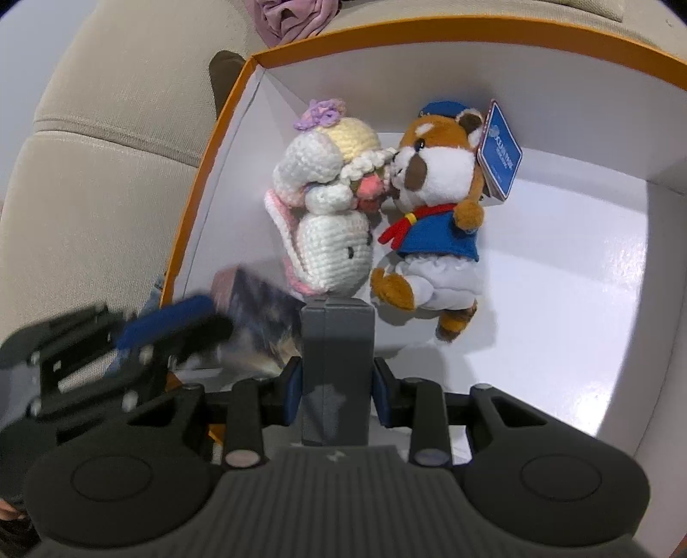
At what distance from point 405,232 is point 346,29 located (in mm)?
120

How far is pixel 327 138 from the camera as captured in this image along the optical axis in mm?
172

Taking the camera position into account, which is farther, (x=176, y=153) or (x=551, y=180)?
(x=176, y=153)

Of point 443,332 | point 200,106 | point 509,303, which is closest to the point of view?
point 509,303

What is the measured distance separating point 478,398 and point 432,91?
6.57 inches

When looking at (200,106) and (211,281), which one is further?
(200,106)

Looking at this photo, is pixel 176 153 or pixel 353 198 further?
pixel 176 153

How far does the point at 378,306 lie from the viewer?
22.5 centimetres

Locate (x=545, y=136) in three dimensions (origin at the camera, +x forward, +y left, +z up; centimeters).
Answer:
(15.1, -12.7, 9.3)

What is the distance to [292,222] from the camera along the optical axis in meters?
0.20

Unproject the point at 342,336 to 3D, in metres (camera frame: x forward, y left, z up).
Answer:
(0.133, -0.002, -0.020)

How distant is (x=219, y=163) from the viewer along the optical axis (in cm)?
17.9

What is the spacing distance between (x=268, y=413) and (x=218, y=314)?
86 millimetres

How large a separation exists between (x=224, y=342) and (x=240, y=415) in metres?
0.10

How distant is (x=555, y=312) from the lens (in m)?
0.16

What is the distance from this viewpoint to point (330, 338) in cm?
13.3

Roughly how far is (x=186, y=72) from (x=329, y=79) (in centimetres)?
24.9

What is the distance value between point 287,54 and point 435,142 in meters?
0.11

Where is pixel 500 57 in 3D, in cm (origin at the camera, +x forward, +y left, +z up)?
(10.8, -7.6, 10.8)

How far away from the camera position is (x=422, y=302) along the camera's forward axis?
0.539 feet

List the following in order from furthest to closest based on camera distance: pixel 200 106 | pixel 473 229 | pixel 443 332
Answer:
pixel 200 106 > pixel 443 332 > pixel 473 229

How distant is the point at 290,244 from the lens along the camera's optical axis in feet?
0.64

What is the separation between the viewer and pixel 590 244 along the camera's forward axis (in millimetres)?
154
